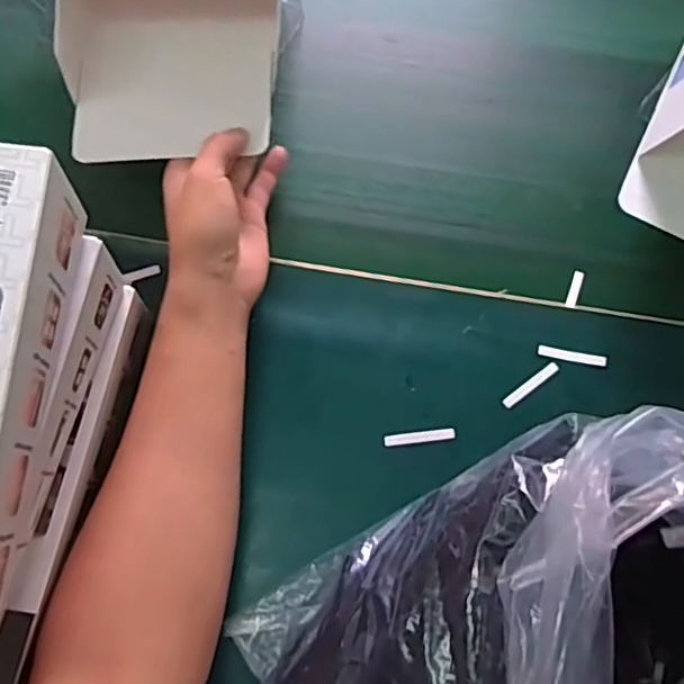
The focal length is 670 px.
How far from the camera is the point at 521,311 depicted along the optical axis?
0.465 metres

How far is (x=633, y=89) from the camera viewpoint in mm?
508

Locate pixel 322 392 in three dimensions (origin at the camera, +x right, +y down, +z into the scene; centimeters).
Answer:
(-1.2, 3.2, 45.2)

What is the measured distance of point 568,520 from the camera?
297 mm

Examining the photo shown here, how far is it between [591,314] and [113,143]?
34.4cm

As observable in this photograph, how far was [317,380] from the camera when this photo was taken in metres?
0.454

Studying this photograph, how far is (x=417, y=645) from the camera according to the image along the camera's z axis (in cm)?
34.3

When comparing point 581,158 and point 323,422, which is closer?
point 323,422

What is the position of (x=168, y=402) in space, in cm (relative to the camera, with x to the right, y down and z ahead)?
(-9.6, 3.2, 38.4)

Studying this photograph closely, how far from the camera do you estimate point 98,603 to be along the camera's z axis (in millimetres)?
352

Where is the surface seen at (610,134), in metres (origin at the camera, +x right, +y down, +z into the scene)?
(0.210, -0.163, 0.503)

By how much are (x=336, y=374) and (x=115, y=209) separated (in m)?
0.361

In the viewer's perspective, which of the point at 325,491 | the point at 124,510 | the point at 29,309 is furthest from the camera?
the point at 325,491

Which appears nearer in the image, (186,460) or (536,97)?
(186,460)

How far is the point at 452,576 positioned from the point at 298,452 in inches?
5.42

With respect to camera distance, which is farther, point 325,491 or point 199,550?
point 325,491

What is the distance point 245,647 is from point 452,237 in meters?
0.306

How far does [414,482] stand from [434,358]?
0.276 ft

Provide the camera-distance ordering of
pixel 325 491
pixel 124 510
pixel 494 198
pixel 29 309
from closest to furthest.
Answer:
pixel 29 309 → pixel 124 510 → pixel 325 491 → pixel 494 198

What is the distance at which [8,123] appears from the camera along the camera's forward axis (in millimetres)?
594

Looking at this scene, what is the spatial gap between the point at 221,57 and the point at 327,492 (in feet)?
0.940

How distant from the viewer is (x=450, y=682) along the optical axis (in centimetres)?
33.0

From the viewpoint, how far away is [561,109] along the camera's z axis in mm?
520
